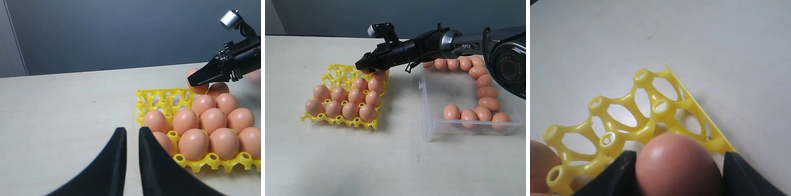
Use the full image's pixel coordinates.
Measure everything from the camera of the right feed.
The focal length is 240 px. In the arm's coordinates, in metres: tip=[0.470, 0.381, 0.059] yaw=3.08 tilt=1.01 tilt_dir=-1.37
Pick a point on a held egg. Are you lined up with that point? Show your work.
Held egg: pixel (676, 180)
Spot straight below the gripper: (681, 168)
Gap right in the picture ≈ 0.005 m, after correcting for the viewing angle (in raw pixels, the point is left of the landing spot)
Gap up in the picture ≈ -0.013 m
Picture right, in the arm's axes = (cos(yaw), sin(yaw)) = (cos(3.08), sin(3.08)) = (-0.998, 0.062)
Picture up, in the arm's axes = (-sin(yaw), cos(yaw)) = (-0.062, -0.998)
Move = gap right × picture right + gap up × picture up = 0.005 × (-0.998, 0.062) + (-0.013) × (-0.062, -0.998) = (-0.004, 0.013) m
Goal = tip + move = (0.470, 0.381) + (-0.004, 0.013) = (0.466, 0.394) m
Length of the move = √((-0.004)² + 0.013²) = 0.014 m
Lined up (within 0.02 m)? 0.014 < 0.02, so yes
